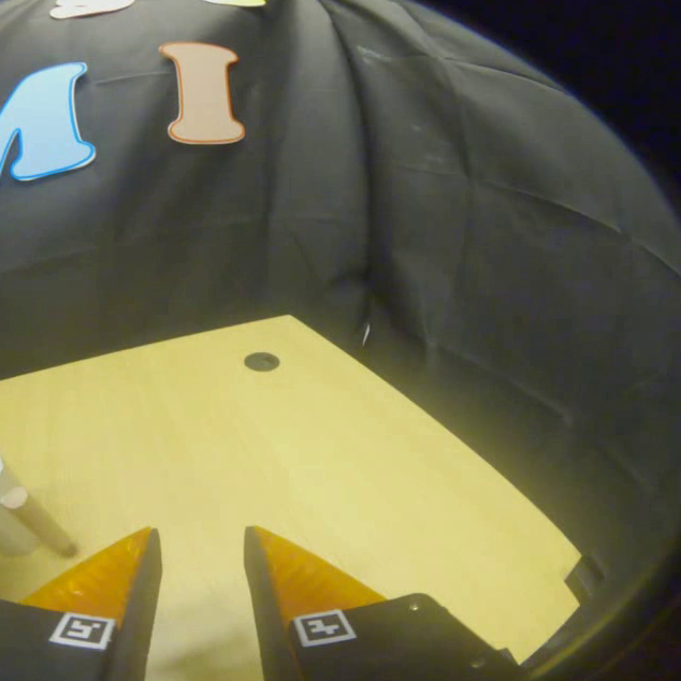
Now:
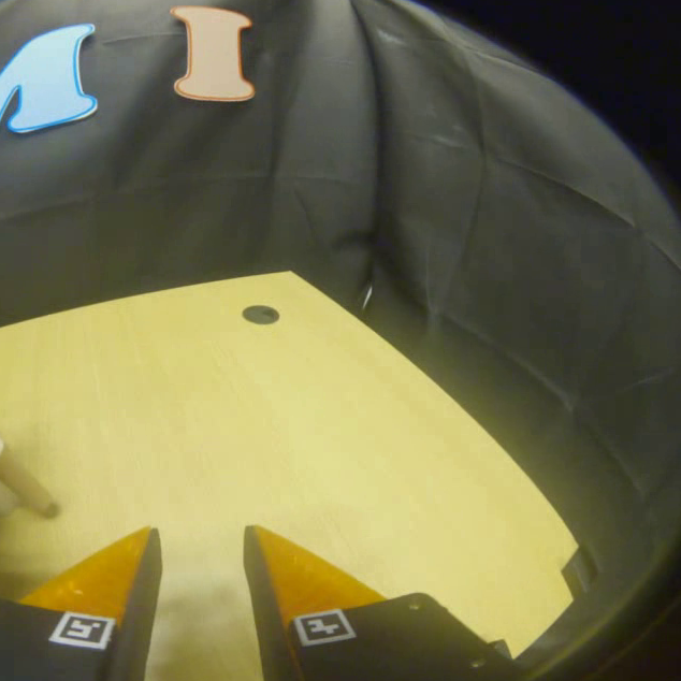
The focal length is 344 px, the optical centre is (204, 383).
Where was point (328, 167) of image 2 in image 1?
[320, 207]
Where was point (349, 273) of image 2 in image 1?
[346, 313]
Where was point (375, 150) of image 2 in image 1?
[364, 187]
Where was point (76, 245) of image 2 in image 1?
[83, 296]
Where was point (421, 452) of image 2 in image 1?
[420, 485]
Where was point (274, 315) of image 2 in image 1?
[275, 361]
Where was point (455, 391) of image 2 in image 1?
[456, 420]
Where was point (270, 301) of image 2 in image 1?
[270, 347]
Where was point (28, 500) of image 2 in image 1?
[48, 540]
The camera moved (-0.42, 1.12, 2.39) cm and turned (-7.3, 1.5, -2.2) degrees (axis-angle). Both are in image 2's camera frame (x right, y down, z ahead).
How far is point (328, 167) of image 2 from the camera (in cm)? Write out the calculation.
Same point in image 1: (320, 207)
Lens distortion: too large to triangulate
Depth by eye ~ 53.6 cm
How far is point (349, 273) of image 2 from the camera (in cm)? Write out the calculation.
Same point in image 1: (346, 313)
Lens distortion: too large to triangulate
Depth by eye ~ 69.7 cm
